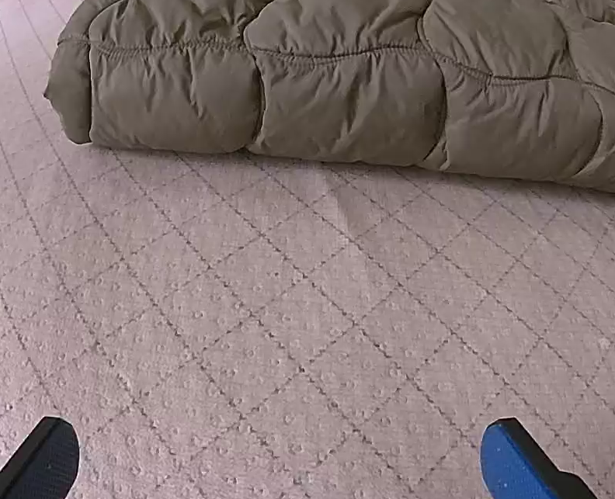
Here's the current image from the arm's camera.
**Question:** Can you measure the pink quilted bed at column 253, row 324 to the puffy olive-grey quilted jacket at column 385, row 52? Reply in plain English.
**Answer:** The distance from the pink quilted bed at column 253, row 324 to the puffy olive-grey quilted jacket at column 385, row 52 is 162 millimetres.

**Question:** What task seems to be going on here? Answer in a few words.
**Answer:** Possibly folding or handling a quilted item

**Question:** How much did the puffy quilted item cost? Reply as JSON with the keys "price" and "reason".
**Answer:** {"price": null, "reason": "The photo doesn't show what it cost, so I can't tell."}

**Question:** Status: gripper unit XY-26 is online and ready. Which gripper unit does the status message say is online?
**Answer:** The status message says gripper unit XY-26 is online.

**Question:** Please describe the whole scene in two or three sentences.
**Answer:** A puffy, olive-grey quilted item lies folded or rolled on a pinkish fabric surface with a diamond stitched pattern. Two gripper fingertips show at the bottom corners of the view, the left one dark and the right one partly blue.

